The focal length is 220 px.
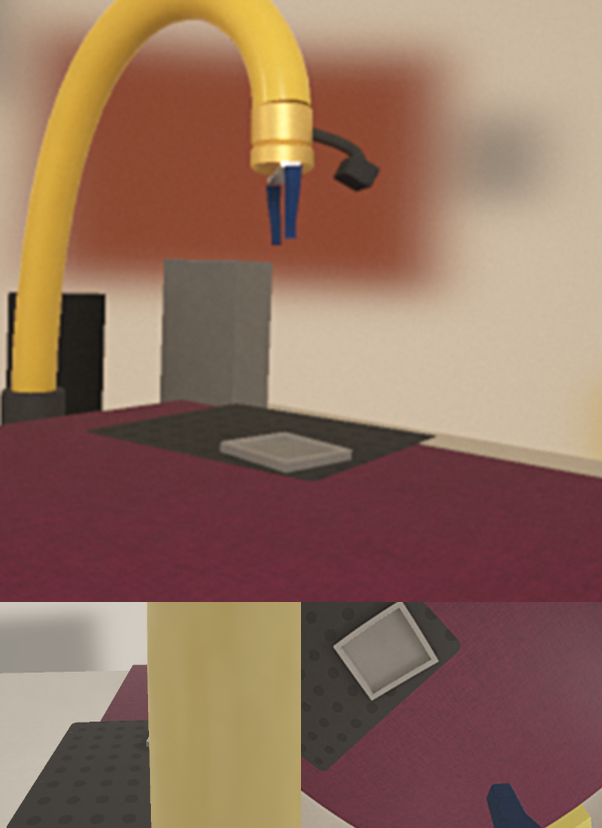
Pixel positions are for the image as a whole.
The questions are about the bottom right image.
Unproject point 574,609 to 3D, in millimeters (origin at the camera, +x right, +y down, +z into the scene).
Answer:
(213, -168, 293)

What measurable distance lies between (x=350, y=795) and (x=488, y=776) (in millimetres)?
284

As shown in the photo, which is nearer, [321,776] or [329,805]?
[321,776]

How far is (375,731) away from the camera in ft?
1.085

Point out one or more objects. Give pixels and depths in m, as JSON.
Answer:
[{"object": "tray", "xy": [387, 651], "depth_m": 0.275}]

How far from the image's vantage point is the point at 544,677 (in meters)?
0.338

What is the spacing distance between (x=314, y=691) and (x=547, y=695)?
38.4 cm

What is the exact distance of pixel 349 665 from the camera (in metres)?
0.266

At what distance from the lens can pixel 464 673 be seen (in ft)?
1.024

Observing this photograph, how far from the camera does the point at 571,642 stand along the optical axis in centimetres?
31.8

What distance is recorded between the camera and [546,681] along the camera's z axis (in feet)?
1.123

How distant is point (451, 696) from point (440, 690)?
2.0 centimetres

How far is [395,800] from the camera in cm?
41.1

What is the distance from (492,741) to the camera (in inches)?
14.85

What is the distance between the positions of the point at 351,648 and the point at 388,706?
103 millimetres

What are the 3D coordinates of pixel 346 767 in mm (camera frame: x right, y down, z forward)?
(-191, 97, 355)
